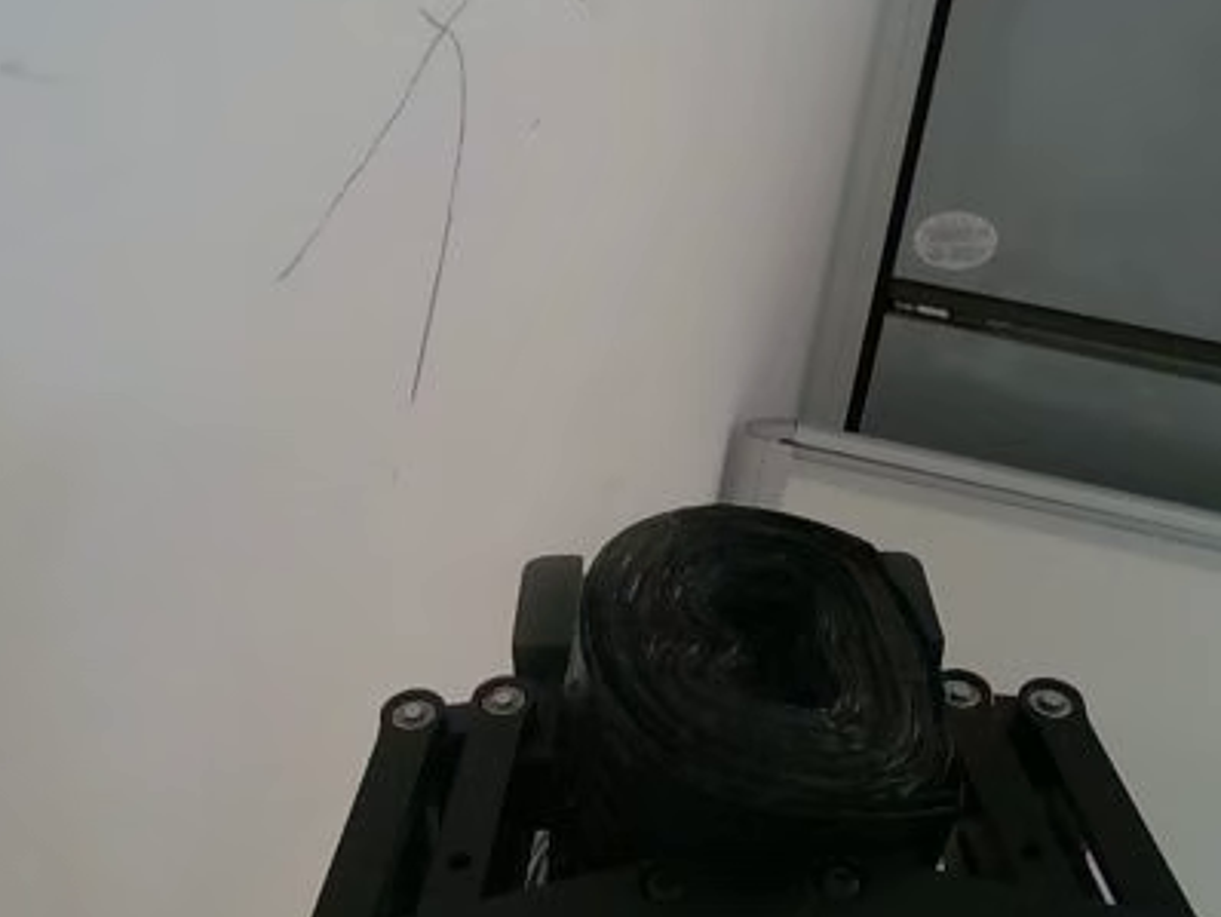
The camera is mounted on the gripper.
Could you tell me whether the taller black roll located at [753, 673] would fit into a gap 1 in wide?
no
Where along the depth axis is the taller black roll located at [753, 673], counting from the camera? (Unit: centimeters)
Somewhere near 15 cm.
